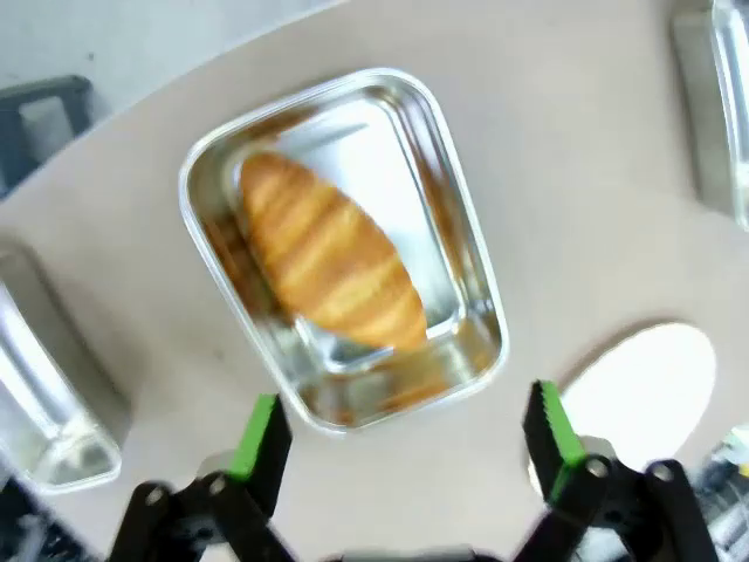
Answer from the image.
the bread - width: 0.07 metres.
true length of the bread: 0.13 metres.
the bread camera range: 0.21 metres.
